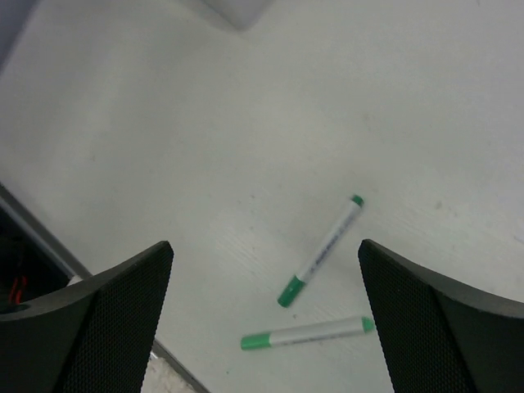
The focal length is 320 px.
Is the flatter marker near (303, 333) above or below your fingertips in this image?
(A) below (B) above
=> (A) below
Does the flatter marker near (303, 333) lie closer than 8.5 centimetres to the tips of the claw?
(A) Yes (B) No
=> (B) No
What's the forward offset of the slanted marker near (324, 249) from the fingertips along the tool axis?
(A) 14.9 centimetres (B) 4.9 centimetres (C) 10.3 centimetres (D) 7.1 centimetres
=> (D) 7.1 centimetres
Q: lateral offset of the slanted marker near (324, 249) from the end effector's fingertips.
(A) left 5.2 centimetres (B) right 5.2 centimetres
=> (B) right 5.2 centimetres
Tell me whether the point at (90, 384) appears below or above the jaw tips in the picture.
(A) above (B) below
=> (B) below
